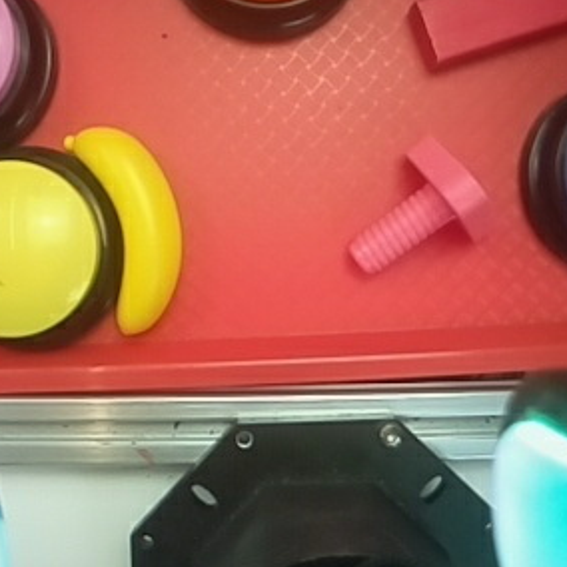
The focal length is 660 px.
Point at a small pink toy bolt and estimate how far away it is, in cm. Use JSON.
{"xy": [452, 194], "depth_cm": 25.3}
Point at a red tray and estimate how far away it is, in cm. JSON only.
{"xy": [282, 142], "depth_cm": 29.1}
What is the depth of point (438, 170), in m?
0.263
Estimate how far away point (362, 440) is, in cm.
26.5
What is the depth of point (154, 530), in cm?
25.9
